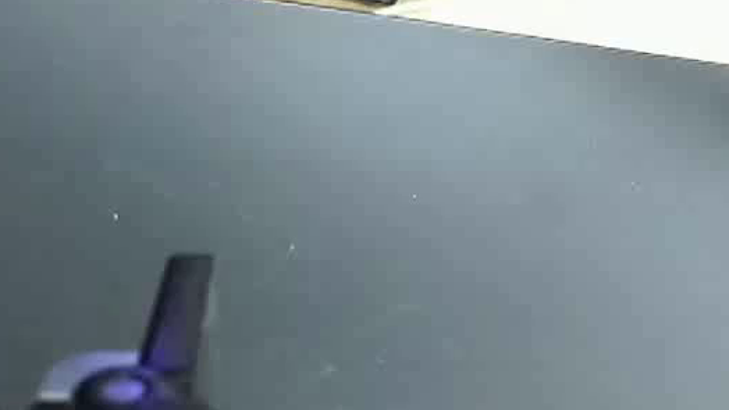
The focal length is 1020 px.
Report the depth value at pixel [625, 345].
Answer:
61.0 centimeters
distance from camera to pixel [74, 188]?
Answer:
54.1 centimeters
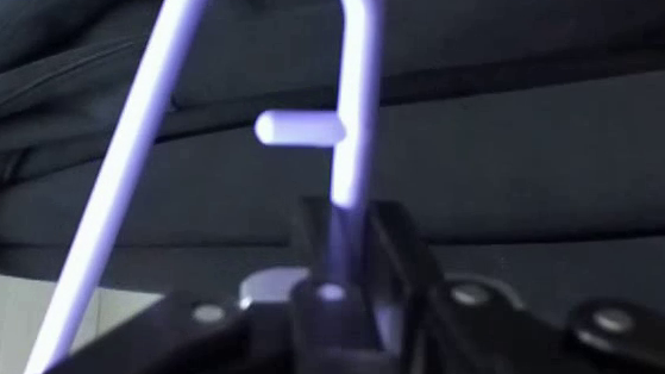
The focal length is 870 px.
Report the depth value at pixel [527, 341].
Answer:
12.0 centimeters
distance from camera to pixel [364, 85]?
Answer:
15.8 centimeters
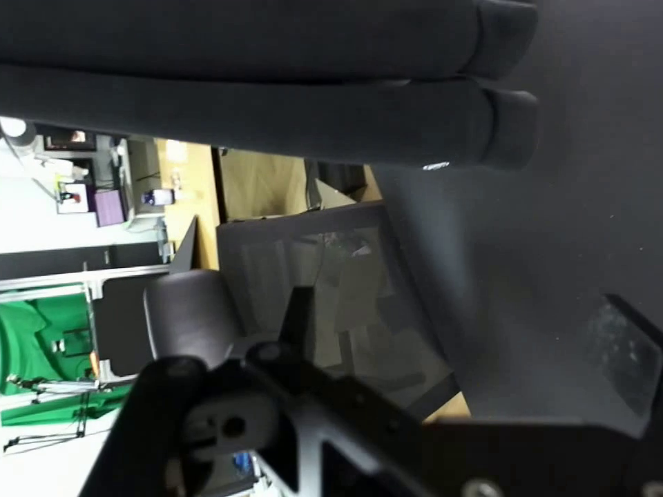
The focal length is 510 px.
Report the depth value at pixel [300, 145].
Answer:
36.6 centimeters
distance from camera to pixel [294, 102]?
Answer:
35.8 centimeters
